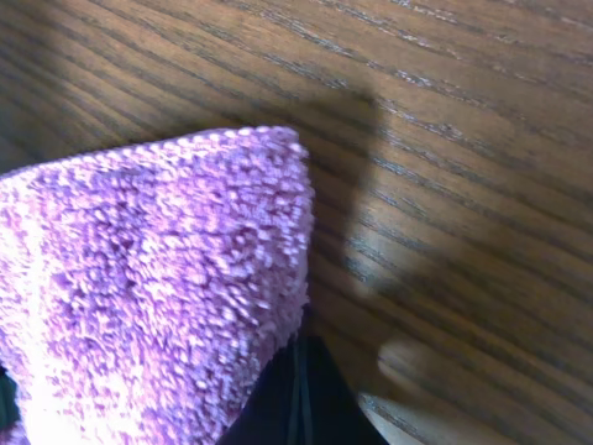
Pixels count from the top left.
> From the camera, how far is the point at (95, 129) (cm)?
11.1 centimeters
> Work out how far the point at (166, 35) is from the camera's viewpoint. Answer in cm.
10.0 centimeters
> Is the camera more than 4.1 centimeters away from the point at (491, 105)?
yes
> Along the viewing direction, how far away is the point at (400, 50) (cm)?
8.1 centimeters
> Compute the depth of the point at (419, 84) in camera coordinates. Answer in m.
0.081 meters
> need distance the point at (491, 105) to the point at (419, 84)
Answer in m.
0.014 meters
